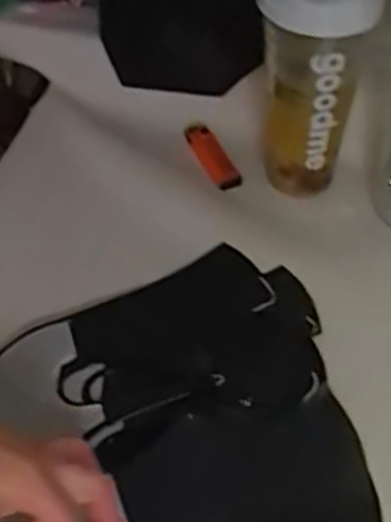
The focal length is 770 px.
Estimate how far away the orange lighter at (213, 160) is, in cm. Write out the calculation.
Opposite edges: (190, 124), (232, 188)
Real span ≈ 6.8 cm
Span in pixels = sqrt((232 - 190)^2 + (188 - 124)^2) = 77 px
Distance = focal length * real span / span in pixels = 770 * 6.8 / 77 = 68.0 cm
